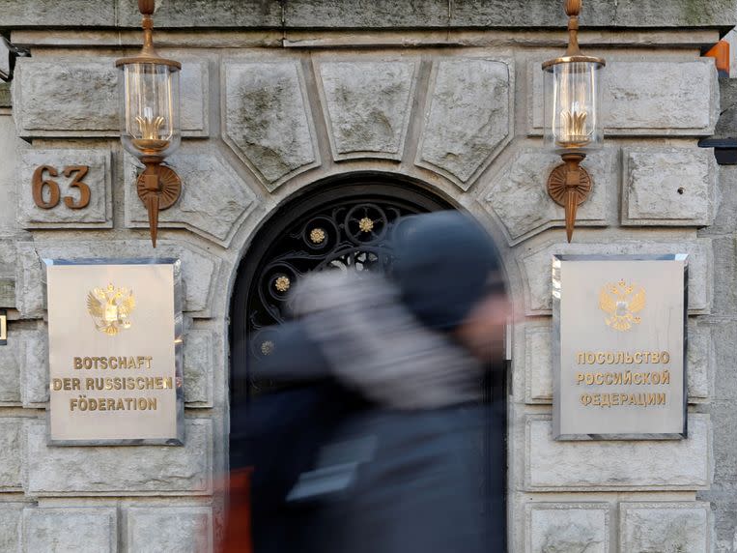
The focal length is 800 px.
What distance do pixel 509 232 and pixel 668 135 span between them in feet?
3.21

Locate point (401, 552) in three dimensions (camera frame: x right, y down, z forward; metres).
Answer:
(0.17, 1.44, 4.20)

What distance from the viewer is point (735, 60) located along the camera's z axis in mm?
5659

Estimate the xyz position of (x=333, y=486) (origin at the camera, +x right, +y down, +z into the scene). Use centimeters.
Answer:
(-19, 115, 438)

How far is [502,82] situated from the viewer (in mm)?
4178

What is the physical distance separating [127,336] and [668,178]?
2.94 meters

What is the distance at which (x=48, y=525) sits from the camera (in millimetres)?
4175

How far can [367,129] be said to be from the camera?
418cm

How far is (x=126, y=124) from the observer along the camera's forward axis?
384 cm

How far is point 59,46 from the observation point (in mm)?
4175

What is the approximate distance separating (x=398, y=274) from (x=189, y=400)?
1283mm

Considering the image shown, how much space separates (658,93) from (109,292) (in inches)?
120

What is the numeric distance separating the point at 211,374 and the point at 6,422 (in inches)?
45.6

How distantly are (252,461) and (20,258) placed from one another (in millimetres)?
1642

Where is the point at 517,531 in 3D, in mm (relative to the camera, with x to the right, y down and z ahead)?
(793, 1356, 4276)

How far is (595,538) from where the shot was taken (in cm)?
422

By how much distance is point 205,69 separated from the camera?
13.6ft

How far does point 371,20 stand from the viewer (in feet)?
13.5
